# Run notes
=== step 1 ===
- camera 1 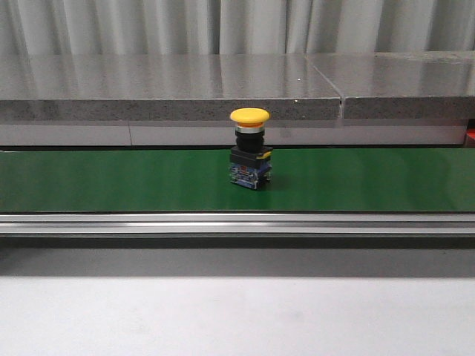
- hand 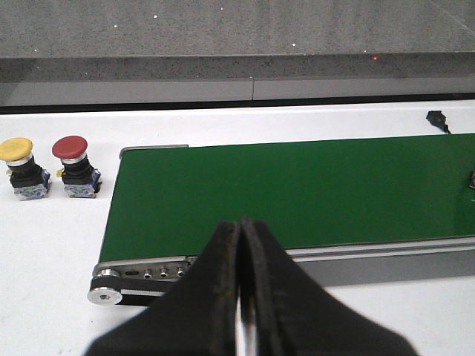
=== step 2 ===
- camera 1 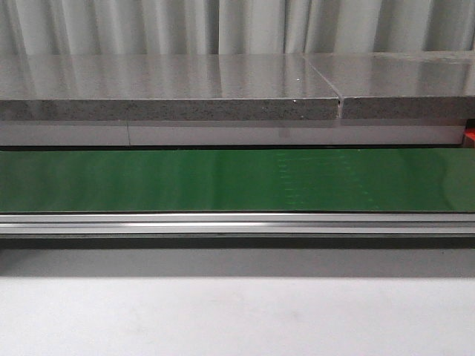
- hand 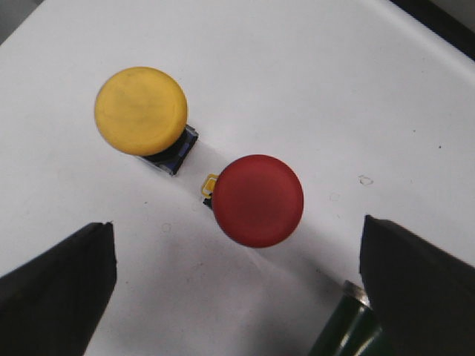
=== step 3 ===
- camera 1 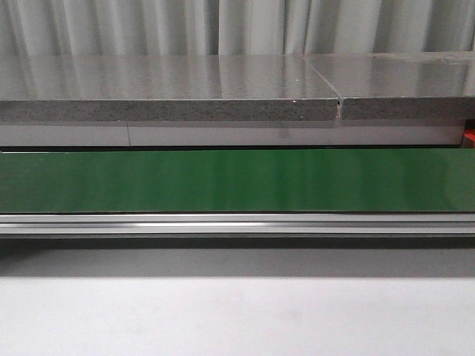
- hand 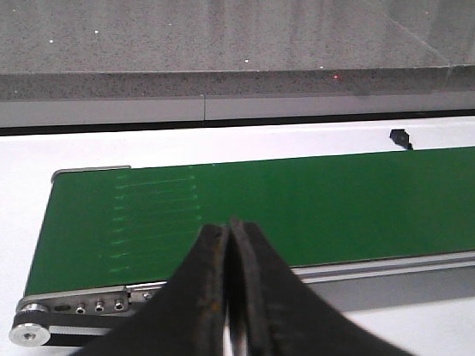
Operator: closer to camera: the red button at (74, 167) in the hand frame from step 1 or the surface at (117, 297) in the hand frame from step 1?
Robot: The surface at (117, 297) in the hand frame from step 1
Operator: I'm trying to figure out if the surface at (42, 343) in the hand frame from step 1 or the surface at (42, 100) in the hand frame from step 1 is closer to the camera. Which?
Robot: The surface at (42, 343) in the hand frame from step 1
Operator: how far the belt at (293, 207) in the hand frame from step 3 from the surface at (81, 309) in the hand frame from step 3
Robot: 209 millimeters
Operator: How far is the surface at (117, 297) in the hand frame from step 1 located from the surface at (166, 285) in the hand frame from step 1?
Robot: 40 millimeters
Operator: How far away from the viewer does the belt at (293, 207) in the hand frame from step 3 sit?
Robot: 416 millimeters
